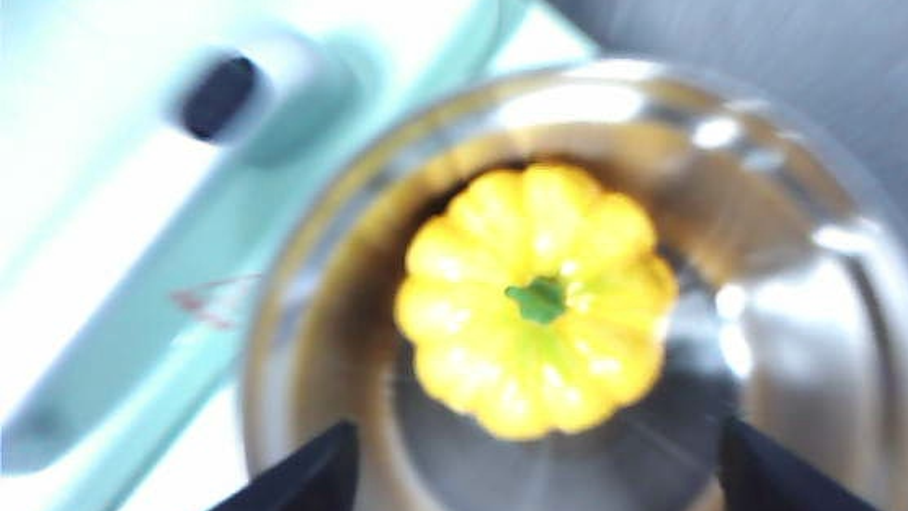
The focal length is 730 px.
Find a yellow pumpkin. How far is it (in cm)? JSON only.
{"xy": [536, 296], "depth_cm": 18.8}
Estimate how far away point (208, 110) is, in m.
0.168
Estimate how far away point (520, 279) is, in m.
0.191
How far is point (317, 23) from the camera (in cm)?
20.5
